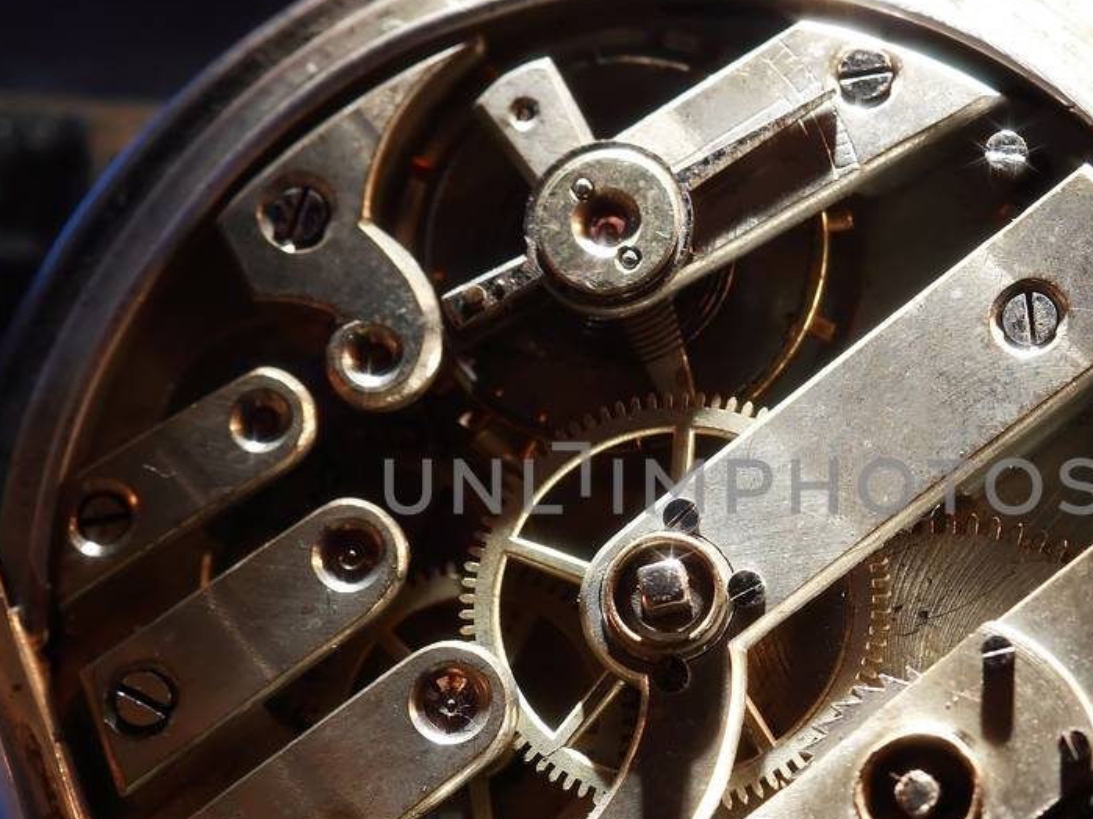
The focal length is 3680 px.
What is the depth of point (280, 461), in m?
0.128
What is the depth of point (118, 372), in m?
0.132
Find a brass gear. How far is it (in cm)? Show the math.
Position in the image: (587, 519)
Edge pixels: (507, 494), (821, 719)
Span in the image = sqrt((821 - 507)^2 + (719 - 494)^2) = 386 px
Real span ≈ 1.3 cm
Distance = focal length * real span / span in the image = 3680 * 1.3 / 386 = 12.4 cm
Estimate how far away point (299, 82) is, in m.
0.132
